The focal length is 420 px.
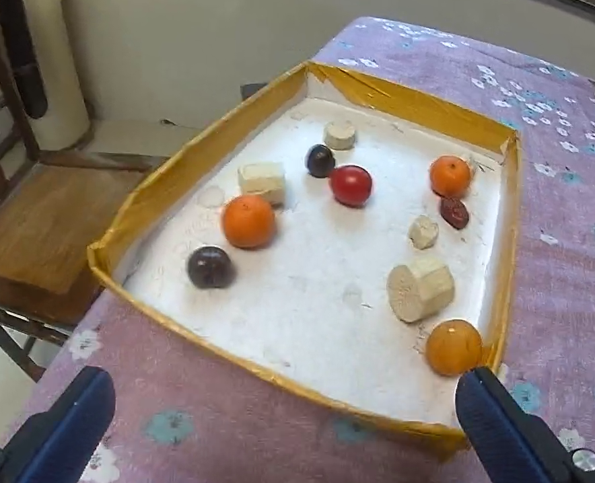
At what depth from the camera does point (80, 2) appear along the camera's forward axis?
1.46 m

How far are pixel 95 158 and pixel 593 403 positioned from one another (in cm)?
95.3

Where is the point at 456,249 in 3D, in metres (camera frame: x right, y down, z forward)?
(0.116, 0.006, 0.288)

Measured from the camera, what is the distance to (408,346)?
0.755 ft

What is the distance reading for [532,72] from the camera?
58.7 centimetres

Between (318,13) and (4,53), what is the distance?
1285mm

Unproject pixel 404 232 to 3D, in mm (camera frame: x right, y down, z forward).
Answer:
(79, -7, 297)

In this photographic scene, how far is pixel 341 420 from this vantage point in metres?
0.20

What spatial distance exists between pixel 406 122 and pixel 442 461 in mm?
322

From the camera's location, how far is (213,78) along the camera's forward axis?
5.264 feet

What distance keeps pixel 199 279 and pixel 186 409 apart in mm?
77

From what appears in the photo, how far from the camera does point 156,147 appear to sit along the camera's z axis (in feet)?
5.73

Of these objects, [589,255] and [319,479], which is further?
[589,255]

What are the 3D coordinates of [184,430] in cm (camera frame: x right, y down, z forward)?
(-5.8, 9.7, 19.1)

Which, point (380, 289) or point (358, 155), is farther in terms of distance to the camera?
point (358, 155)

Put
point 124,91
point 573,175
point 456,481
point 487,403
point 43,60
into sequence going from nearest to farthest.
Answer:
point 487,403 < point 456,481 < point 573,175 < point 43,60 < point 124,91

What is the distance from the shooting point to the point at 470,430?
0.317ft

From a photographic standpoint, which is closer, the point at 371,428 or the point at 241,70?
the point at 371,428

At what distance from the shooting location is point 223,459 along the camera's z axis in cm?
18.3

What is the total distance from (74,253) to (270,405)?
58.0cm

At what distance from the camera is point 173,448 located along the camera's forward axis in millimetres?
183

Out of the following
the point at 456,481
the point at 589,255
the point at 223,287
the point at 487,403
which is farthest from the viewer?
the point at 589,255

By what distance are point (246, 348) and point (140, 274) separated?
0.286 feet
